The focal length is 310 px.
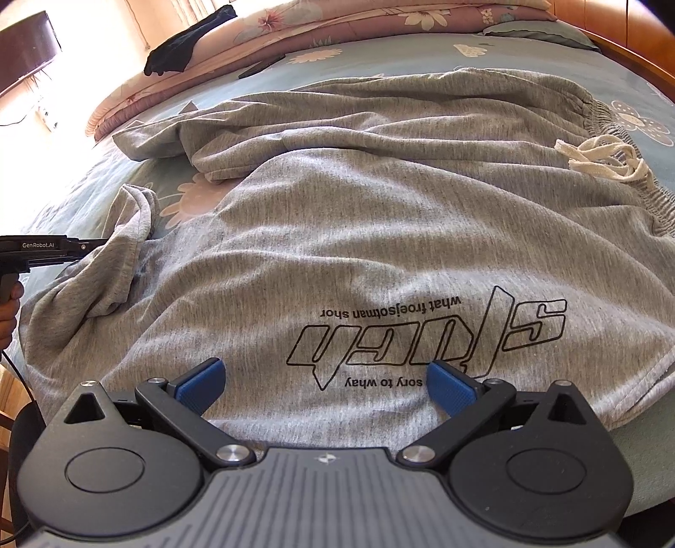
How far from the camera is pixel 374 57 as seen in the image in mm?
528

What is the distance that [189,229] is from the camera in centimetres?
26.4

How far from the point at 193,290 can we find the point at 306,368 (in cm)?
9.0

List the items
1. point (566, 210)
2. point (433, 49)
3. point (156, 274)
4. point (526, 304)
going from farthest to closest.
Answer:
point (433, 49)
point (156, 274)
point (566, 210)
point (526, 304)

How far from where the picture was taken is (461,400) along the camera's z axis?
99 mm

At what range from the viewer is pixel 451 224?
18.5 cm

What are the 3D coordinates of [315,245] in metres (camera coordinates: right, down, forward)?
(-0.008, -0.030, 0.201)

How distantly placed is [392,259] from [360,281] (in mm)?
27

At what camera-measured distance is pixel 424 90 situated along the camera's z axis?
0.963ft

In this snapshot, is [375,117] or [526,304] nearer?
[526,304]

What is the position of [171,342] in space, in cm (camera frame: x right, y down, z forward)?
(-10.1, 3.2, 18.4)

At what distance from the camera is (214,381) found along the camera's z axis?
119 millimetres

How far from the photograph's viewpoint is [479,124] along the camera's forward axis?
0.791 feet

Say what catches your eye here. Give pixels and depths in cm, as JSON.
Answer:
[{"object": "printed lettering", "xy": [426, 333], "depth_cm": 15.5}]

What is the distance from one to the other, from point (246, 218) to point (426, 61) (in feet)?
1.60

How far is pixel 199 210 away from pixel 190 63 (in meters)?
0.96

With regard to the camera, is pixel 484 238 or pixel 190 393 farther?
pixel 484 238

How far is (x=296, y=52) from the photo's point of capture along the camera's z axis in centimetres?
78.2
